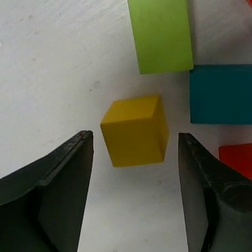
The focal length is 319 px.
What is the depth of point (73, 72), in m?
0.16
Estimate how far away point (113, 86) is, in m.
0.16
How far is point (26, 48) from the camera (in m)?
0.16
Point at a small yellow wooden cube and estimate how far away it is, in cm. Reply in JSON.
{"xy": [134, 130], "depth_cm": 14.2}
